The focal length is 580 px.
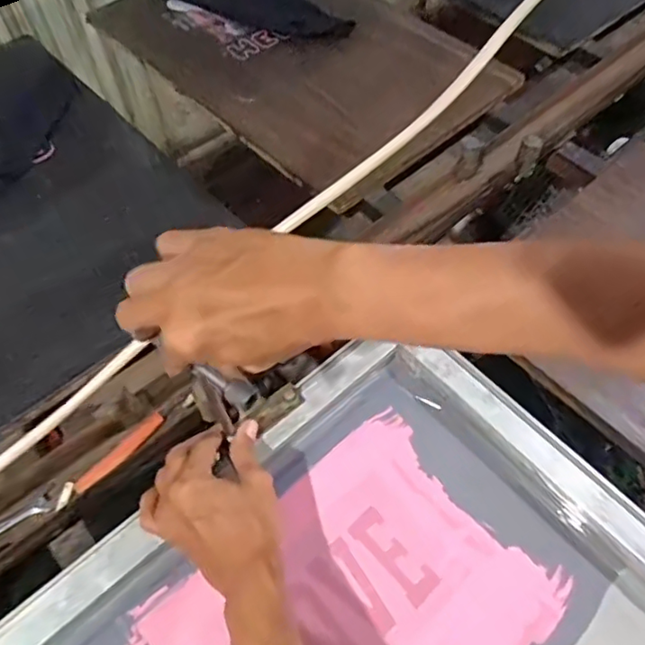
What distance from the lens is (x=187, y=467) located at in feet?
1.493

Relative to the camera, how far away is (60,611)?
0.458 m

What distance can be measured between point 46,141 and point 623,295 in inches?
29.48

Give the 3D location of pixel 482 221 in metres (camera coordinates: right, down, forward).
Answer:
(0.301, -0.191, 1.080)

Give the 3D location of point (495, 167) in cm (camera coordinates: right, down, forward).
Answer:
(22.2, -20.0, 73.6)

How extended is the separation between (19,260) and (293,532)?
1.518 ft

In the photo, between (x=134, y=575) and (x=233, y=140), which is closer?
(x=134, y=575)

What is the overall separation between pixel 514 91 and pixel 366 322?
0.666m

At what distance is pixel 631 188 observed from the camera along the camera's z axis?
703 millimetres

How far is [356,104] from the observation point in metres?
0.803

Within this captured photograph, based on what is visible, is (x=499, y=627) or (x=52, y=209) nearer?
(x=499, y=627)

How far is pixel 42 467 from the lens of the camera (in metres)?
0.523

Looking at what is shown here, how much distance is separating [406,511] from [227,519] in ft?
0.544

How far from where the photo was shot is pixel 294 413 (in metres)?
0.527

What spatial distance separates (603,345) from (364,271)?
0.121 metres

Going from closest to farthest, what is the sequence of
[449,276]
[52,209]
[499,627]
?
[449,276]
[499,627]
[52,209]

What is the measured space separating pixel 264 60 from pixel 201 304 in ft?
2.184

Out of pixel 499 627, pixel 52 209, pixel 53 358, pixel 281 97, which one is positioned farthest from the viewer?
pixel 281 97

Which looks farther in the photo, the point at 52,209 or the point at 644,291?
the point at 52,209

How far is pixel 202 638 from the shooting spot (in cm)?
46.4

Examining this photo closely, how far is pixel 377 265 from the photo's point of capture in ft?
0.984

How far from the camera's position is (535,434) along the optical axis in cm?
52.0

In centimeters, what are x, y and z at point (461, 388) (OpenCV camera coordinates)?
(13.0, 6.1, 54.3)
